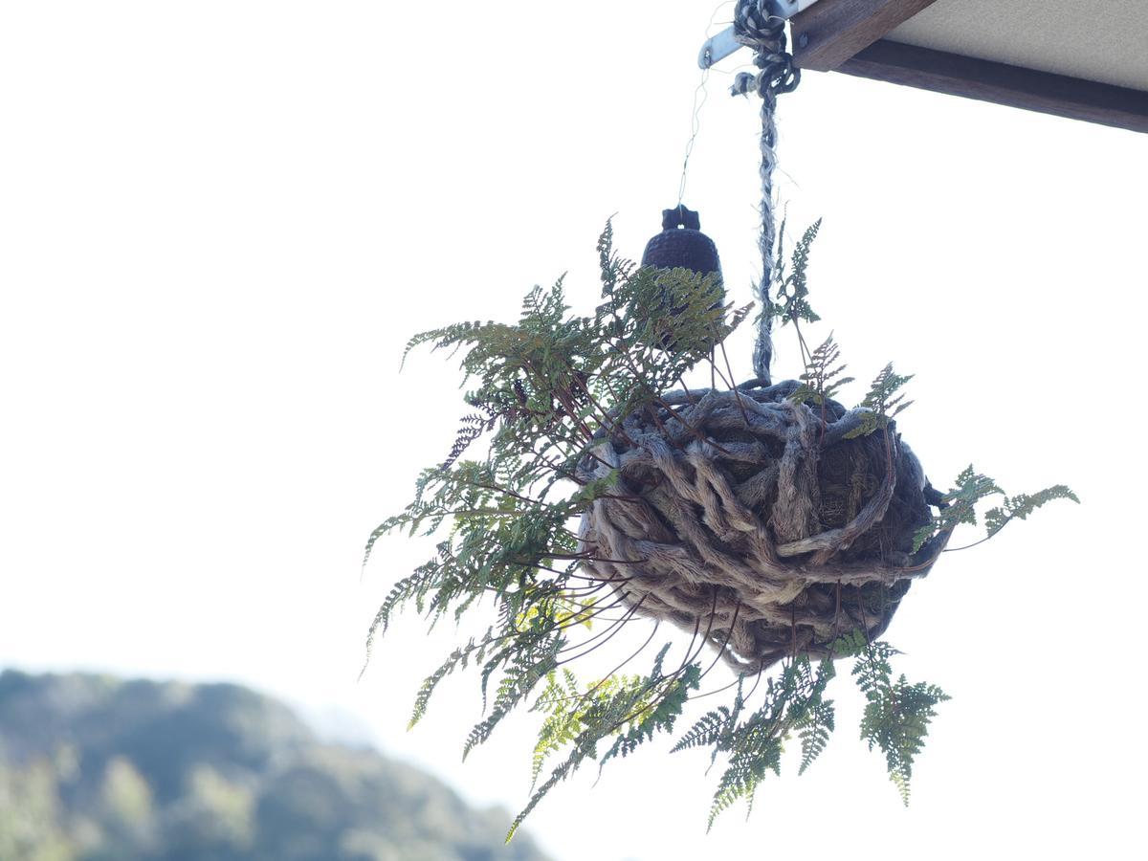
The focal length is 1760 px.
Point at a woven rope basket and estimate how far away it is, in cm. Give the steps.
Location: (759, 522)
Edge pixels: (584, 477), (935, 546)
Size in the image = sqrt((935 - 584)^2 + (546 - 477)^2) = 358 px
True size ≈ 21.6 cm
Depth = focal length * true size / size in the image = 1760 * 21.6 / 358 = 106.2 cm
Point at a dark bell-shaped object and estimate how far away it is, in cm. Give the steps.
Location: (683, 251)
Edge pixels: (672, 348), (675, 207)
Size in the image = sqrt((675 - 672)^2 + (348 - 207)^2) = 141 px
True size ≈ 10.0 cm
Depth = focal length * true size / size in the image = 1760 * 10.0 / 141 = 124.8 cm
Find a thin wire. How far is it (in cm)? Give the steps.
Location: (694, 130)
Edge pixels: (678, 206), (706, 69)
Size in the image = sqrt((706 - 678)^2 + (206 - 69)^2) = 140 px
True size ≈ 11.1 cm
Depth = focal length * true size / size in the image = 1760 * 11.1 / 140 = 139.5 cm
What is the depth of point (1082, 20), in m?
1.30
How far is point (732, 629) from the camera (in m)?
1.12
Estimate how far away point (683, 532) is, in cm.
105.8
